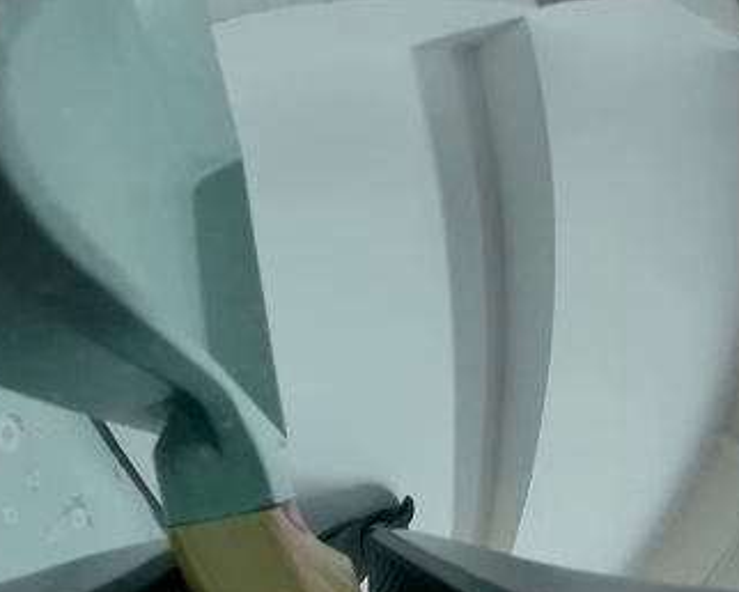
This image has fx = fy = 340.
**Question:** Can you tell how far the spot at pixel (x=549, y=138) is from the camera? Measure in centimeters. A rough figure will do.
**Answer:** The camera is 60 cm from the spot at pixel (x=549, y=138).

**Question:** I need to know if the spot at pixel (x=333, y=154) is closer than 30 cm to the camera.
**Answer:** No

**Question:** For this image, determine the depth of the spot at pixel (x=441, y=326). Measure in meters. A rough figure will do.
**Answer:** It's roughly 0.80 m from the lens.

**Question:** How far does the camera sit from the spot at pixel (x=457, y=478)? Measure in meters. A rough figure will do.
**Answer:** The camera is 0.97 m from the spot at pixel (x=457, y=478).

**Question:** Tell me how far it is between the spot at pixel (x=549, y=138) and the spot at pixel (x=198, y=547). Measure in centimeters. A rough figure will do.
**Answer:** I get 74 cm.

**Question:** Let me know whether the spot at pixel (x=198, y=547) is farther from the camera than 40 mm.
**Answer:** Yes

